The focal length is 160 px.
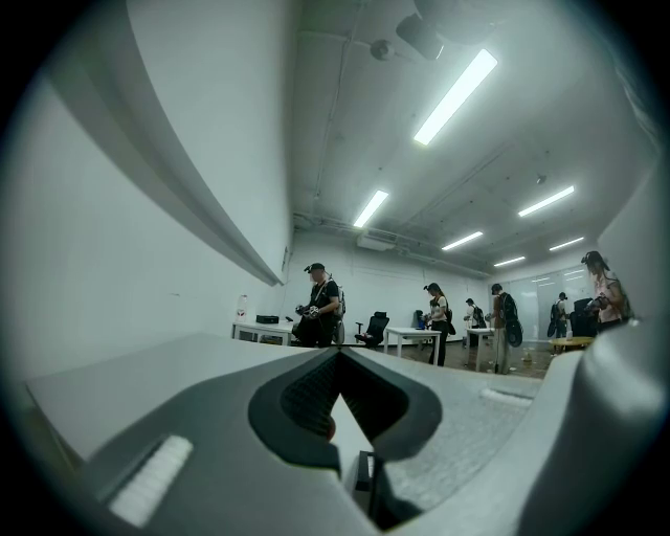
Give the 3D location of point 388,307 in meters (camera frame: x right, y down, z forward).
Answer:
(1.436, 1.078, 4.111)

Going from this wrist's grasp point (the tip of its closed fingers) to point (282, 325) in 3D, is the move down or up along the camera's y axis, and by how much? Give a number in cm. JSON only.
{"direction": "down", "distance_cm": 61.6}

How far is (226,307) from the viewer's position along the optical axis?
1142 mm

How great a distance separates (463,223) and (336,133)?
3.748 meters

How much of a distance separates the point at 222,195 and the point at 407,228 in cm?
420.8

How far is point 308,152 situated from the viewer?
6.606ft

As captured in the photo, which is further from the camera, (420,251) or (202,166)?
(420,251)

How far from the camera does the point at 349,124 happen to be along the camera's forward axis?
162.6 cm

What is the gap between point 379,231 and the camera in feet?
12.506

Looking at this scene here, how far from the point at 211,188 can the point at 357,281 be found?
376.6 centimetres

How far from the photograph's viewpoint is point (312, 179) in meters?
2.546

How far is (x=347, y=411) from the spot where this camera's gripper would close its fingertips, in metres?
0.438

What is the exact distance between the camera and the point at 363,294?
4.036m

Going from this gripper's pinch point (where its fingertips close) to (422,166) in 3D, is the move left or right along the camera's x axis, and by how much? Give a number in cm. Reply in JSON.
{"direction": "right", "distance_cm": 137.4}

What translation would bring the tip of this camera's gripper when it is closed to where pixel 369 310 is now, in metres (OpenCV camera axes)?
(0.842, 1.052, 3.850)

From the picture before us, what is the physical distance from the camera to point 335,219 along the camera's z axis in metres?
3.855

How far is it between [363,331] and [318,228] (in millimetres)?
2913

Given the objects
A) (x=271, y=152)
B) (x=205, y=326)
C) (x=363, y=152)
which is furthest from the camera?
(x=363, y=152)

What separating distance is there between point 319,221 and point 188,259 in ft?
10.579

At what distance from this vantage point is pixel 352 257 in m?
4.241

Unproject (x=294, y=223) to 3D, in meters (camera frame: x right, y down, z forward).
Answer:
(-1.039, -1.114, 3.813)

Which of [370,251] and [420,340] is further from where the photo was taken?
[370,251]

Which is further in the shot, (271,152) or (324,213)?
(324,213)

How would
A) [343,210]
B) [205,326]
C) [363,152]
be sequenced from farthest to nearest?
[343,210], [363,152], [205,326]

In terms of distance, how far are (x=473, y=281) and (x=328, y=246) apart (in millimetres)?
5979

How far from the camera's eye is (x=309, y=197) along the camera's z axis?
9.871 ft

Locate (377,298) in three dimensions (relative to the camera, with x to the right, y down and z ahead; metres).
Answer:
(1.101, 0.833, 4.096)
